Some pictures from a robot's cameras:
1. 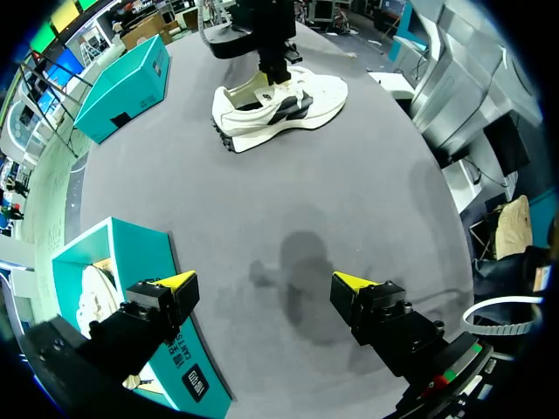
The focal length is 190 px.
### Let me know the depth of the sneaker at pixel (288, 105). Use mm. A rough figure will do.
~276 mm

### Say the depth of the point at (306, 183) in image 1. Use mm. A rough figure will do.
~312 mm

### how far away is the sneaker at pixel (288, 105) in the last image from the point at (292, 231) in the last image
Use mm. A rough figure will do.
~212 mm

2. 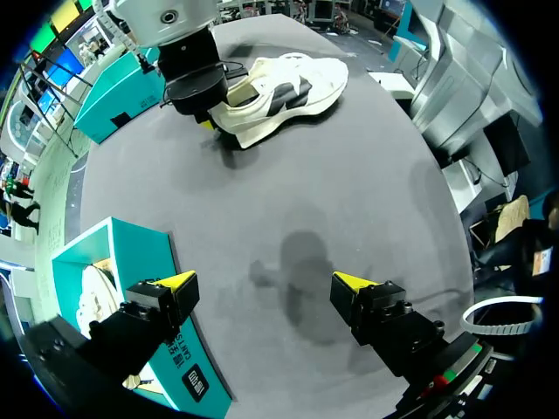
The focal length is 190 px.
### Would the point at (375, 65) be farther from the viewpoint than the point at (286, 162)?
yes

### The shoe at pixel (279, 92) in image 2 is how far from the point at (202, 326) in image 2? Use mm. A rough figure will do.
~423 mm

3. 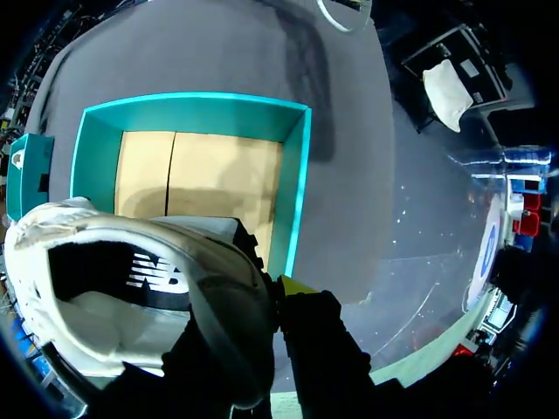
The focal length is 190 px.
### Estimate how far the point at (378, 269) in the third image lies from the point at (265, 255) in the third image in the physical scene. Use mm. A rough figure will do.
~301 mm

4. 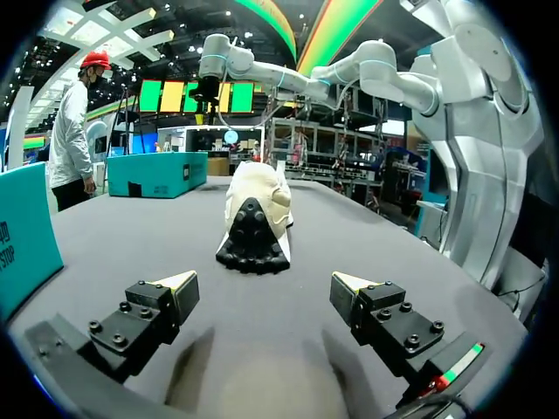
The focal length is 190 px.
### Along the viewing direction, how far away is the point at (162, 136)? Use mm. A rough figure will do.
~4620 mm

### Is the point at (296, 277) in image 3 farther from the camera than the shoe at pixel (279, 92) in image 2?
yes

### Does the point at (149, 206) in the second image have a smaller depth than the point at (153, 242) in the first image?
no

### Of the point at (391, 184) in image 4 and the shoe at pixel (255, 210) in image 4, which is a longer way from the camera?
the point at (391, 184) in image 4

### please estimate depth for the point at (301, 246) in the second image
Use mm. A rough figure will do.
~286 mm

